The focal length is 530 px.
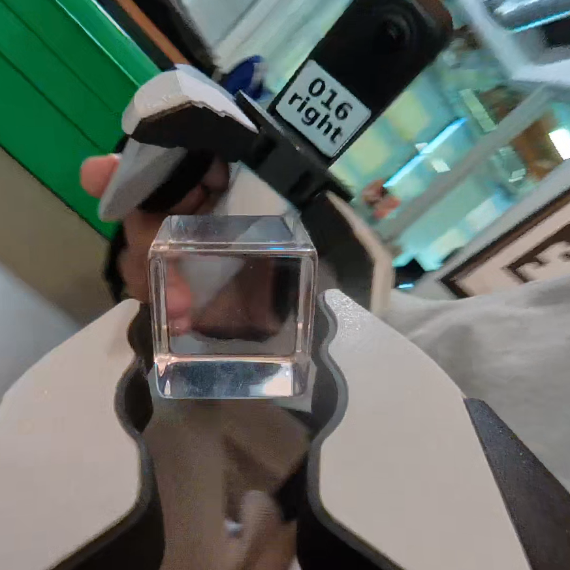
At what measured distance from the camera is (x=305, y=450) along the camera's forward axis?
42.2 cm

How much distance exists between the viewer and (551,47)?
4.329 metres

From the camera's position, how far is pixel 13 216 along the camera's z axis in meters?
0.316

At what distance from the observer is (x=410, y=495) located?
0.074 m

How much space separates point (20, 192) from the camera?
0.344 metres

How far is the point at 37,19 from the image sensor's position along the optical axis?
13.28 inches

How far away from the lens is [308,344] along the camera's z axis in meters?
0.124

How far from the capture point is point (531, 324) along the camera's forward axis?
336mm
